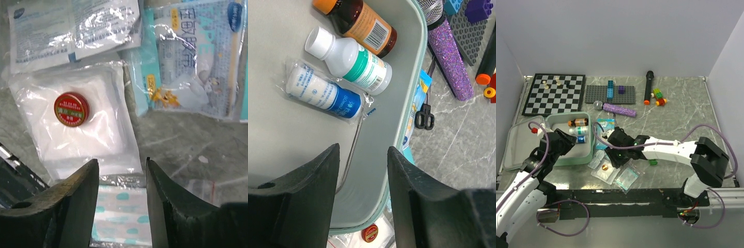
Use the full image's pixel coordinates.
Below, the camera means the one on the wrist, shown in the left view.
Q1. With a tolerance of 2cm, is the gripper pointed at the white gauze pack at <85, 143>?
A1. Nope

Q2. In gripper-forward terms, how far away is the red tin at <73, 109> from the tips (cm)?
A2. 3.5cm

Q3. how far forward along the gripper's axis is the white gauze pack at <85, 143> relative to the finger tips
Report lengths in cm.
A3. 2.6cm

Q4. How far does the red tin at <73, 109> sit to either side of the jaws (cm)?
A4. Left: 3.5cm

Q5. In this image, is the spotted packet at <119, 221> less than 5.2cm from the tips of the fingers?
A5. Nope

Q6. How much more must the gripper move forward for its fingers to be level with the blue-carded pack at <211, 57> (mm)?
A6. 44mm

